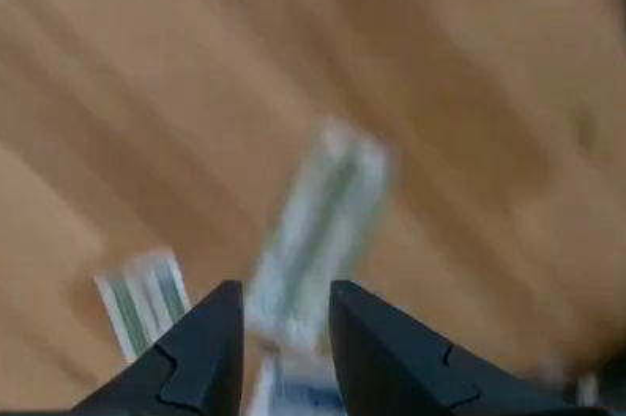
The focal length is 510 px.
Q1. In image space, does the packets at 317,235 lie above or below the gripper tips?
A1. above

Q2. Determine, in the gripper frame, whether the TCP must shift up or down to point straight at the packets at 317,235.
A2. down

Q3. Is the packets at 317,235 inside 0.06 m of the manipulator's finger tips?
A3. no

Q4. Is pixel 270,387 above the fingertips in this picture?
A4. no

